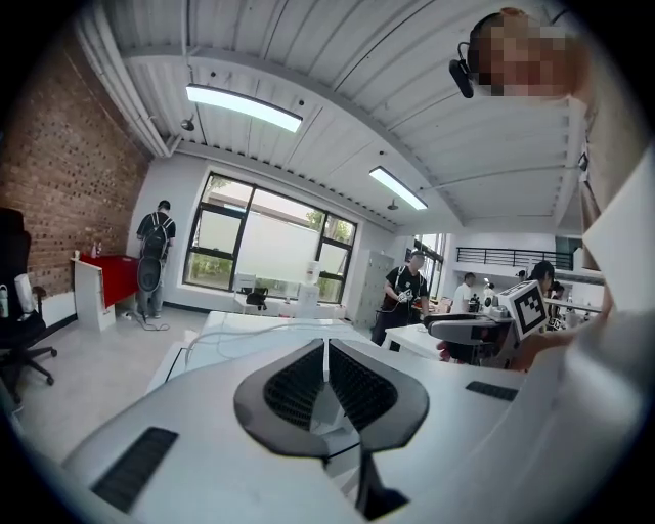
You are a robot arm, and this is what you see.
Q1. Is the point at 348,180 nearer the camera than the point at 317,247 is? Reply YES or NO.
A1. YES

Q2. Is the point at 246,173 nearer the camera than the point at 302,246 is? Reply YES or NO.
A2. YES

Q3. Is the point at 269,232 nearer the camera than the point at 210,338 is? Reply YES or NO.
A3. NO

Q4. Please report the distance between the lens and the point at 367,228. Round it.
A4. 3.8 meters

